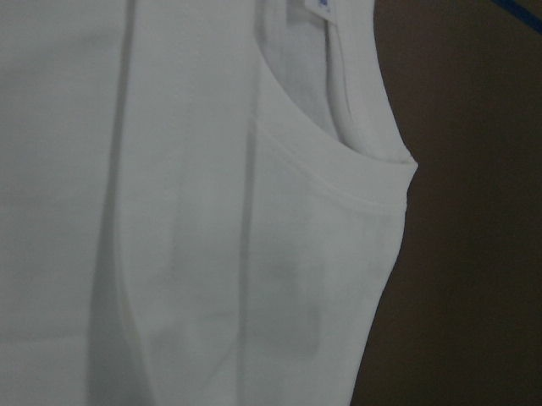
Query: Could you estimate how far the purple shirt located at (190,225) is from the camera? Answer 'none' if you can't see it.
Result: none
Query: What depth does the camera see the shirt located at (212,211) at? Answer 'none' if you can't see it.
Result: 15.9 cm
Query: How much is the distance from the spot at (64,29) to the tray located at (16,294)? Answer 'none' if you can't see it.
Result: none
